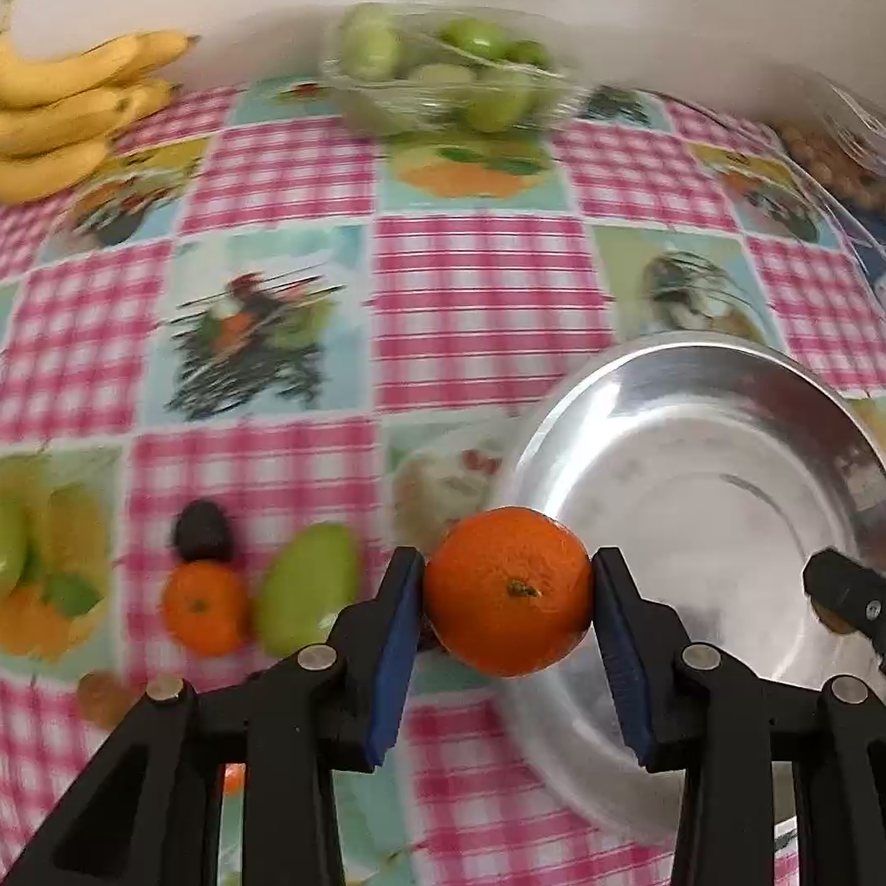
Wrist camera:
Prompt: How wide is the orange seen at (506, 578) where the fingers would close on it?
A) 2.8 inches
B) 1.5 inches
C) 5.4 inches
D) 0.8 inches
Response: B

Prompt: depth from camera for the steel bowl
A) 5.4 inches
B) 3.1 inches
C) 9.3 inches
Response: C

Prompt: closer one? the orange seen at (506, 578) / the green fruit seen at (312, 578)
A) the orange
B) the green fruit
Response: A

